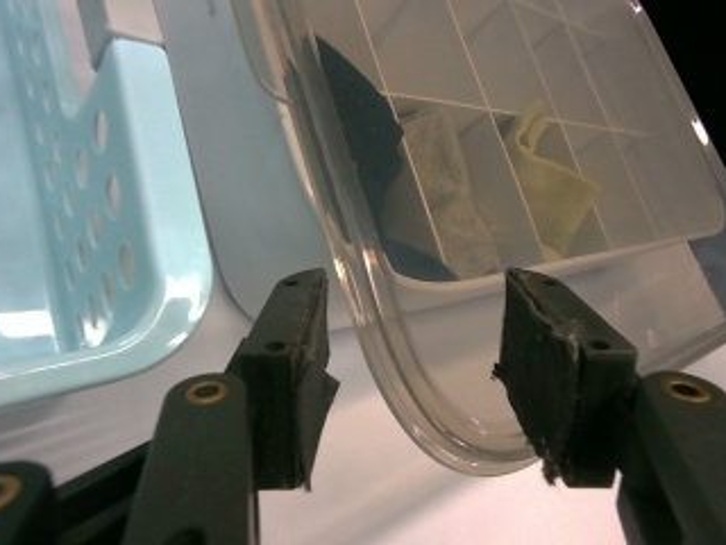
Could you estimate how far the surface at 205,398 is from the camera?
0.068m
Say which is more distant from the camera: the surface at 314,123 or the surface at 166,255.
the surface at 314,123
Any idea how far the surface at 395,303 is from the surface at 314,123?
0.048m
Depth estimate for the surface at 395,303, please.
0.114m
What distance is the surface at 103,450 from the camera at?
0.146m
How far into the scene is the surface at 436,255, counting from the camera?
0.170m
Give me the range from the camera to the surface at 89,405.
0.147m
